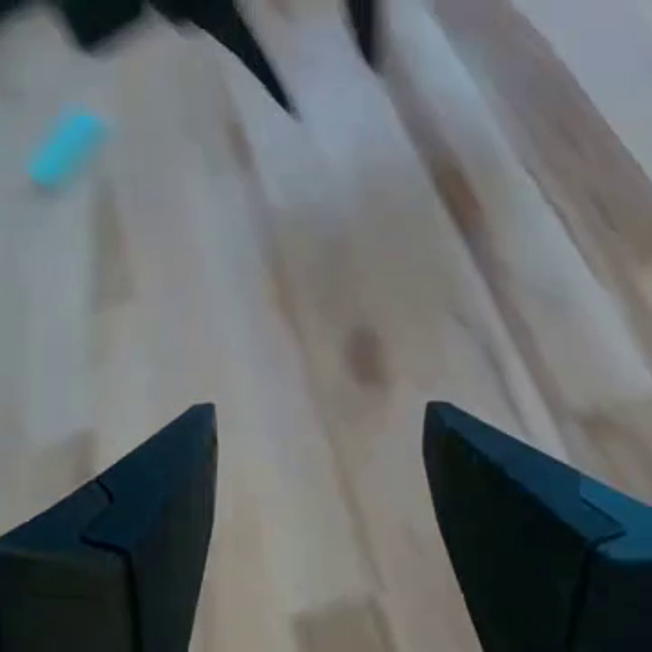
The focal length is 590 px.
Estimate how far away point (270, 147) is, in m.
0.358
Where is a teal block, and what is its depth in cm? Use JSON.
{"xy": [67, 149], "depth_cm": 41.2}
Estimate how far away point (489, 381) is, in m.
0.261
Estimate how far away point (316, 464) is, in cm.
27.3
